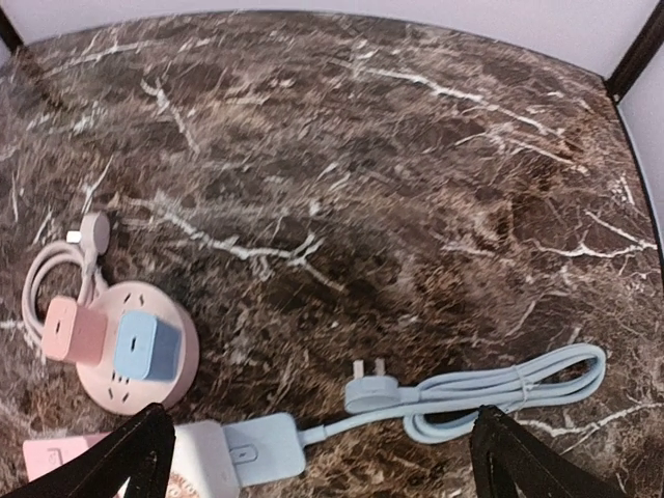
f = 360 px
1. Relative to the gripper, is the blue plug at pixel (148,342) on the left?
yes
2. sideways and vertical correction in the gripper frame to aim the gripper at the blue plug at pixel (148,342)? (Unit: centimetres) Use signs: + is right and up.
[-10.3, -4.3]
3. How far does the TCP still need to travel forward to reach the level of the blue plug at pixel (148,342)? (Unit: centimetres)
8.4
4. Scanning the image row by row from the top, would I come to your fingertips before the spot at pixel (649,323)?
no
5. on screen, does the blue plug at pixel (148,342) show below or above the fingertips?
above
